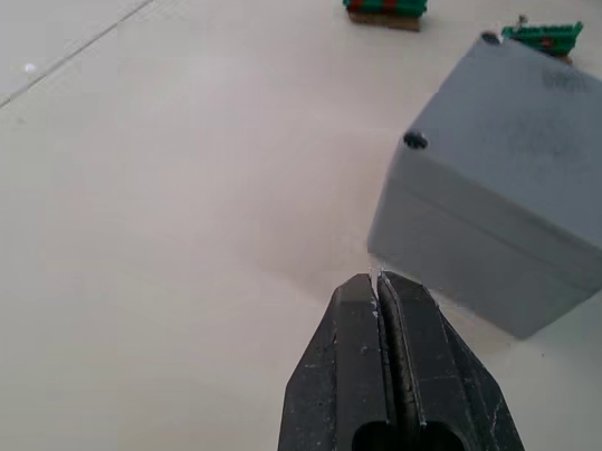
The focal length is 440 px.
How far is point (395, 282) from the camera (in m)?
0.09
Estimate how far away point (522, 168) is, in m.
0.12
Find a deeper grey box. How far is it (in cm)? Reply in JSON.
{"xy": [514, 203], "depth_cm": 11.8}
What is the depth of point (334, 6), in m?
0.25
